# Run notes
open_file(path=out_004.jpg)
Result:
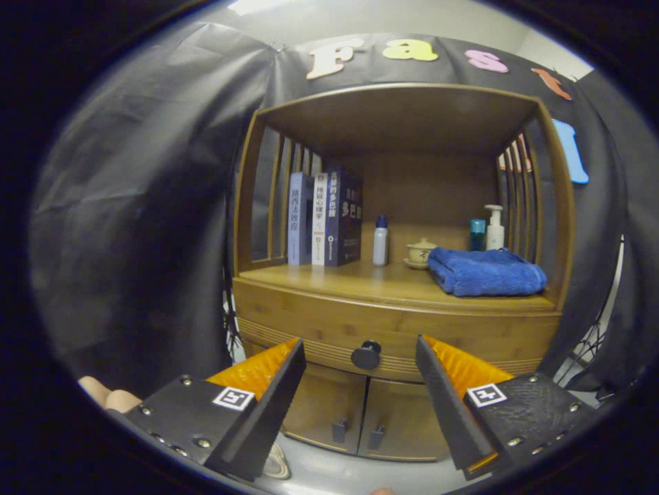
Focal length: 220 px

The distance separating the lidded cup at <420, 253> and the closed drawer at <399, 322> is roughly 276mm.
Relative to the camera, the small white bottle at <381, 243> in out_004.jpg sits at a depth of 553mm.
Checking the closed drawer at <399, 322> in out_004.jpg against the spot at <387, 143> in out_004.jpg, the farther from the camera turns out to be the spot at <387, 143> in out_004.jpg.
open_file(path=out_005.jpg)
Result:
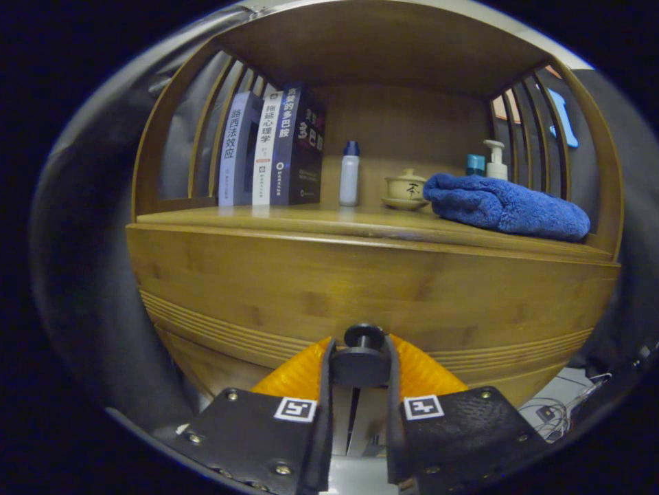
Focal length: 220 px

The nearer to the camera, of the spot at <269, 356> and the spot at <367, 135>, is the spot at <269, 356>.
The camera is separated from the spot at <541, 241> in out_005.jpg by 124mm.
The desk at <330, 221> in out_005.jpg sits 146mm from the camera.
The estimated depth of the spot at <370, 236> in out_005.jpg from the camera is 139mm.
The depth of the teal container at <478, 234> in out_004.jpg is 467mm.
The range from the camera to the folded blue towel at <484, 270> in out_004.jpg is 269mm.
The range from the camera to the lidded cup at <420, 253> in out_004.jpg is 500mm.
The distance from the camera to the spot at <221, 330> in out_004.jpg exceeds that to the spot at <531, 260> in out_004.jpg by 414mm.
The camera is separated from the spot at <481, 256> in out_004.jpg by 361mm.
